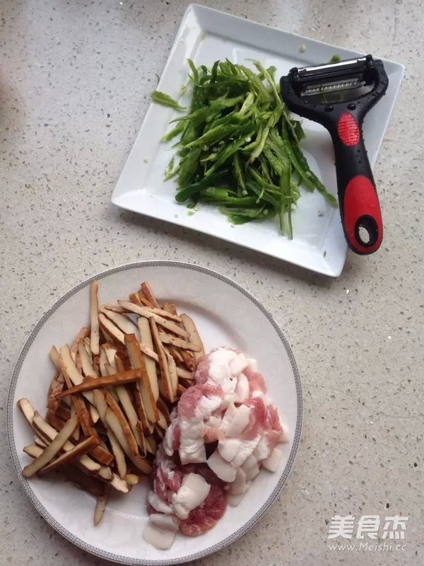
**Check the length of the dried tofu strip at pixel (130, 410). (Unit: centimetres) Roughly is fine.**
about 8 cm

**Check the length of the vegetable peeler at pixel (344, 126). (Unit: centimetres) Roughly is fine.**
about 16 cm

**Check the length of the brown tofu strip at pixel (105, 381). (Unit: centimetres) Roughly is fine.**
about 6 cm

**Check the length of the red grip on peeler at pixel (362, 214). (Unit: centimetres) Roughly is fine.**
about 6 cm

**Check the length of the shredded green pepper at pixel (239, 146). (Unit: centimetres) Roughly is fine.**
about 17 cm

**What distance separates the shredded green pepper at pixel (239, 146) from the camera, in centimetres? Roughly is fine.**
about 73 cm

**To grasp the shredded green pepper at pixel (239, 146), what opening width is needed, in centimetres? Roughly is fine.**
about 12 cm

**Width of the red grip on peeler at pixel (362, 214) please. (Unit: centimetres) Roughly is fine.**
about 3 cm

